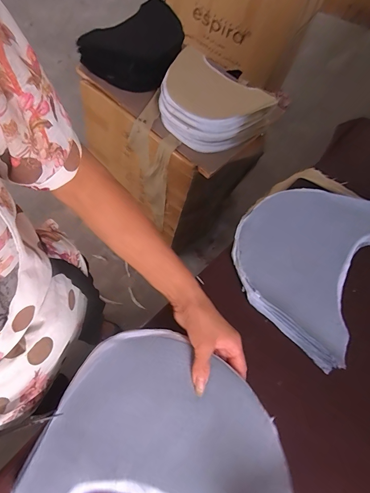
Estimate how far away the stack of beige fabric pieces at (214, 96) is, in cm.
85.4
